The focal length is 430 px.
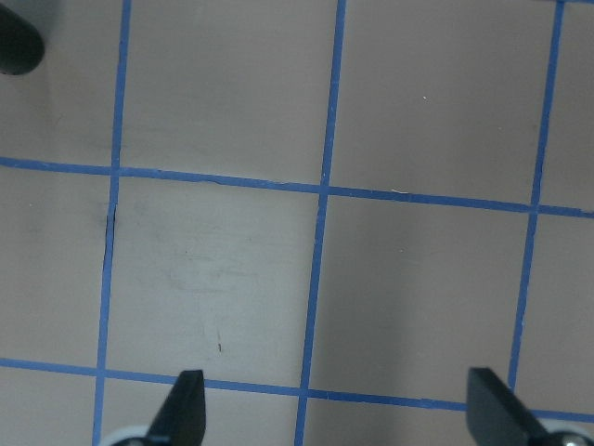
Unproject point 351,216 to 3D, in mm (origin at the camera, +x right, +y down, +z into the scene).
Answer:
(57, -7, 492)

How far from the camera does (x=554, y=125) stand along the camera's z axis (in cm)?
48.4

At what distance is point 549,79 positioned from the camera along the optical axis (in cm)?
48.1

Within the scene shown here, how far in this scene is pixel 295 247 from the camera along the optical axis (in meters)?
0.494

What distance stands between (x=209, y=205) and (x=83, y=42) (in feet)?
0.762

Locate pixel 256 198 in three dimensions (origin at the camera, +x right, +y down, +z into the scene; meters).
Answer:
(-0.051, -0.027, 0.492)

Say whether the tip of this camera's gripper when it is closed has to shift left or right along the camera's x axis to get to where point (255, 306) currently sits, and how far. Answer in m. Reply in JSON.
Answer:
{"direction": "left", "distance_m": 0.065}

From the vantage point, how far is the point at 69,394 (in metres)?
0.506

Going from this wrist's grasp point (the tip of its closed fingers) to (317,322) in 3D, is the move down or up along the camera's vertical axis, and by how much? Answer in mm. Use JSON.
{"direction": "down", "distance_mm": 58}

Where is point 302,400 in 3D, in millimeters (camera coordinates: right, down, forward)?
(1, 210, 504)

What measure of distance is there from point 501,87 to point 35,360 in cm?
62.4

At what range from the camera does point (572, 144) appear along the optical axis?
0.485m

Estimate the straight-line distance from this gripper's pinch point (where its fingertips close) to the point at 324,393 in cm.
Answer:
37.1

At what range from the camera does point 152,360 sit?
0.503 metres

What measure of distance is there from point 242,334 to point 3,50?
389 mm

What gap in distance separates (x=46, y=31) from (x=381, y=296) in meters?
0.488

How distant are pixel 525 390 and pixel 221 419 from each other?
359mm

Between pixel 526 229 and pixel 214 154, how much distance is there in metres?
0.366

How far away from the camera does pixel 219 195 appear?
19.37 inches

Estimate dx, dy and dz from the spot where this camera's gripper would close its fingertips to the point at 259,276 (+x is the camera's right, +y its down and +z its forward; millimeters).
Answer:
(-60, 4, 336)

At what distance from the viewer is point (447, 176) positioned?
488mm

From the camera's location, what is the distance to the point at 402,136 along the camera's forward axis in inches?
19.13
